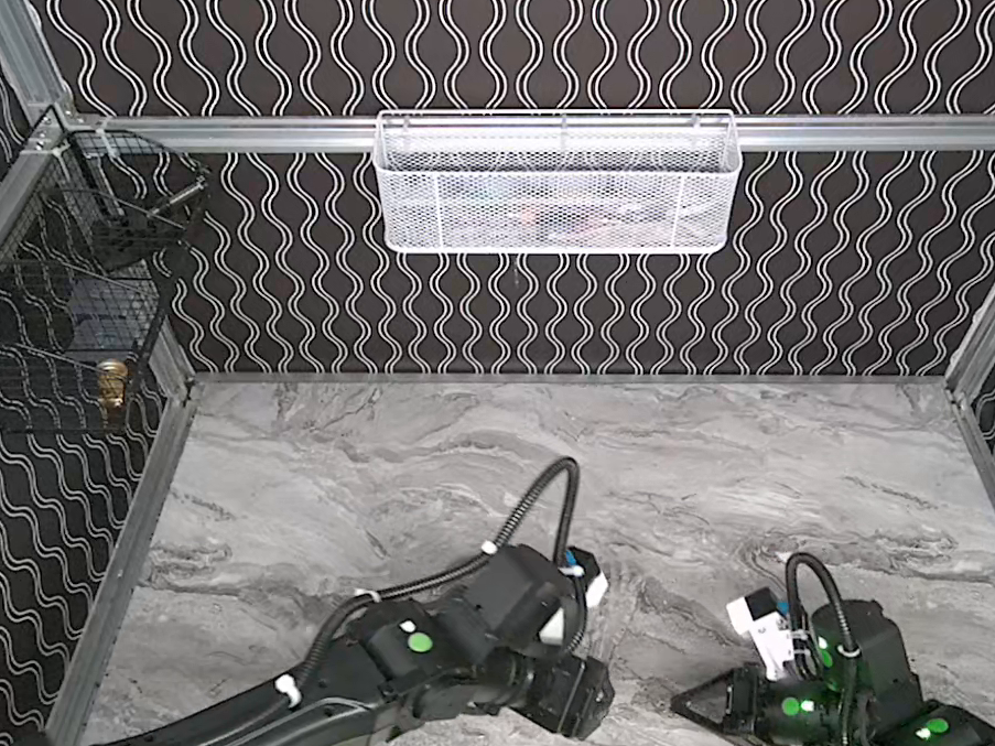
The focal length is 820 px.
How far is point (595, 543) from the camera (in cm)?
104.8
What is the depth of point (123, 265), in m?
0.939
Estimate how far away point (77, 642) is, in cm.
100.8
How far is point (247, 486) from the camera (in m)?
1.095
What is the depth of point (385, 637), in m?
0.552
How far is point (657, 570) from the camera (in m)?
1.021
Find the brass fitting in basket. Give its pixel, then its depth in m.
(111, 371), 0.824 m
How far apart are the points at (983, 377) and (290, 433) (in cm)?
101.7
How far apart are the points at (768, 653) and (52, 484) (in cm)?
81.6
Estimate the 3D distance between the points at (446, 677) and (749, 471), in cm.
69.4
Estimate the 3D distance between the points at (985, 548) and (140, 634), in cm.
104.8
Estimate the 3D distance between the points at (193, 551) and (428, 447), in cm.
33.0
